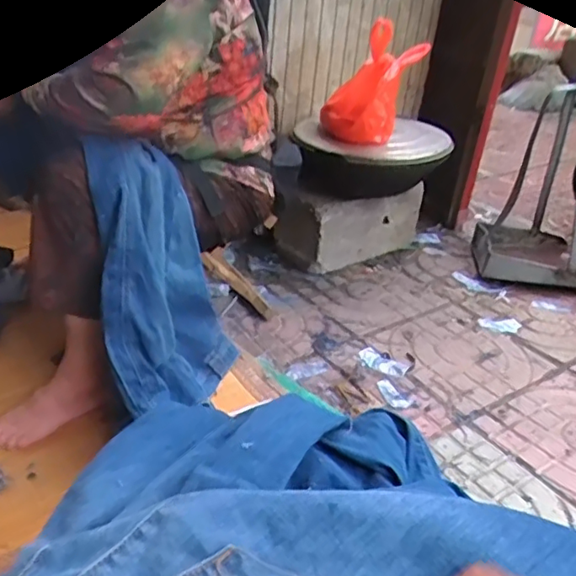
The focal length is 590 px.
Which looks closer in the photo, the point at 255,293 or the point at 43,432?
the point at 43,432

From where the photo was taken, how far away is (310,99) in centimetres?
151.0

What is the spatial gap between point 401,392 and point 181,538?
836 millimetres

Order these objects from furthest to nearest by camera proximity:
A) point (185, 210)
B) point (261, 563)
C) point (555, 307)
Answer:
point (555, 307)
point (185, 210)
point (261, 563)

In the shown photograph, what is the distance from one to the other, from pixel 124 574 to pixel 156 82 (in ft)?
2.32

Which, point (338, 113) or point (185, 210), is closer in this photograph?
point (185, 210)

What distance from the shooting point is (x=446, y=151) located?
1361 mm

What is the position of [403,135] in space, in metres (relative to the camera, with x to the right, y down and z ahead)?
(0.293, -0.386, 1.491)

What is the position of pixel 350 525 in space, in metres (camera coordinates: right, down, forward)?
(0.037, 0.138, 0.345)

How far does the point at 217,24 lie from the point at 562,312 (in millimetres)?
1016

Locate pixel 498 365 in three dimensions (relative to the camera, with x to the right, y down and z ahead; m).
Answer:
(0.446, 0.163, 1.249)

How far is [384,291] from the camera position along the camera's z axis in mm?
1466

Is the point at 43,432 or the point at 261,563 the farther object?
the point at 43,432

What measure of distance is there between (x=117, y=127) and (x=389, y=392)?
2.194ft

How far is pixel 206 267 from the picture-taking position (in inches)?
49.24

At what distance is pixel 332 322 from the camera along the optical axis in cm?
133.2

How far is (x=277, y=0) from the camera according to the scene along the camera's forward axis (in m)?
1.35

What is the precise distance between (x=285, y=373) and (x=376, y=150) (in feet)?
1.75

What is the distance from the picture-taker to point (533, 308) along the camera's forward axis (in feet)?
4.67

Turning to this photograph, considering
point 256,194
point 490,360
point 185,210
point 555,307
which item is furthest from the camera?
point 555,307

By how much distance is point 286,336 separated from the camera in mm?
1278

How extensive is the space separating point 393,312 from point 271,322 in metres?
0.29

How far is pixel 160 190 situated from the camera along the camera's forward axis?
2.976 ft
